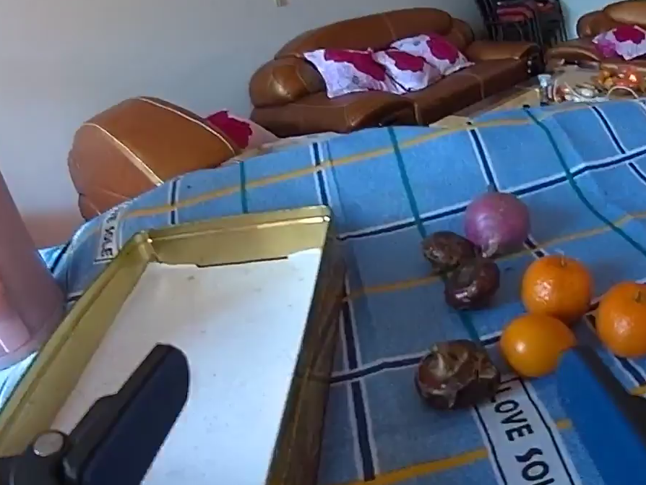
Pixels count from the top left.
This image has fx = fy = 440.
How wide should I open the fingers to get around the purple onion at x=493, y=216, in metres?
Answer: 0.049m
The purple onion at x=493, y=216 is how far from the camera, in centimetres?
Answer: 31.7cm
